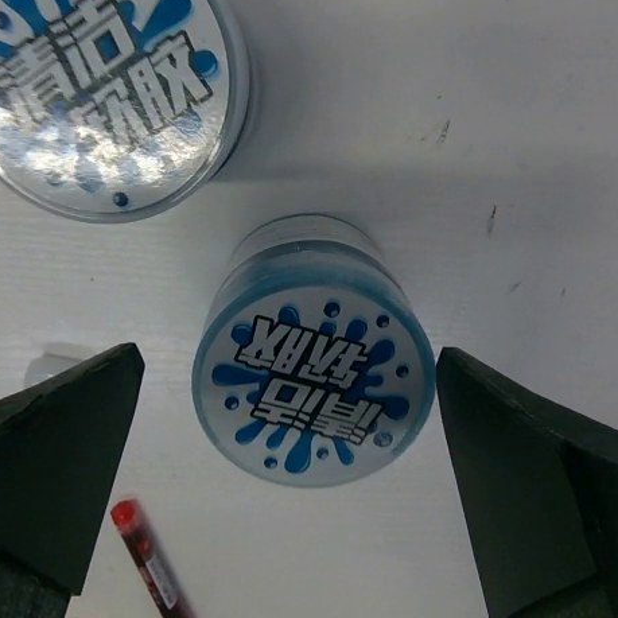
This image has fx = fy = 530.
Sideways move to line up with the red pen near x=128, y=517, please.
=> 7.2 cm to the left, roughly.
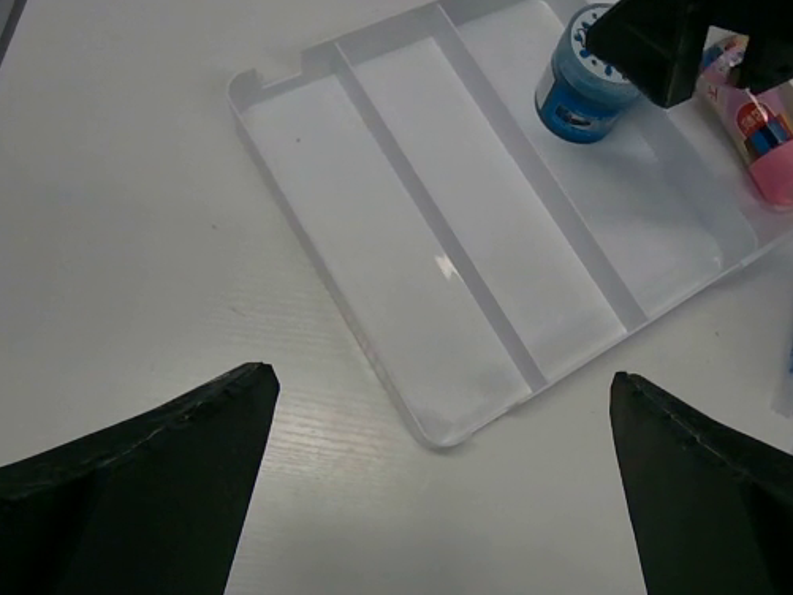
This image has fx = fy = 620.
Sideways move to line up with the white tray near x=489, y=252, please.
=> 2.2 cm to the right, roughly.
